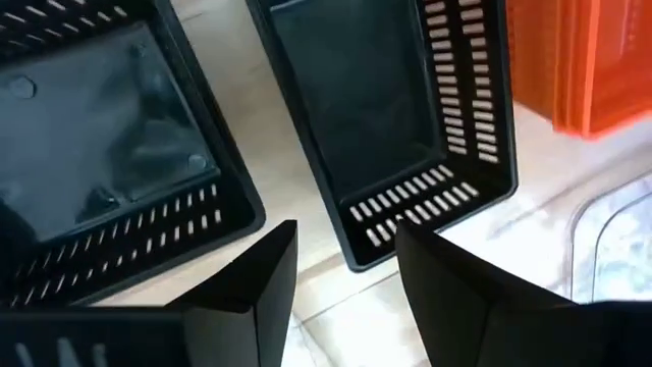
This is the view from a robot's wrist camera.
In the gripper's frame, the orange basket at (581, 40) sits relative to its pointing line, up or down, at 6.4 cm up.
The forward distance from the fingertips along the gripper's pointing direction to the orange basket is 7.8 cm.
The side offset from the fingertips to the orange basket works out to 11.4 cm right.
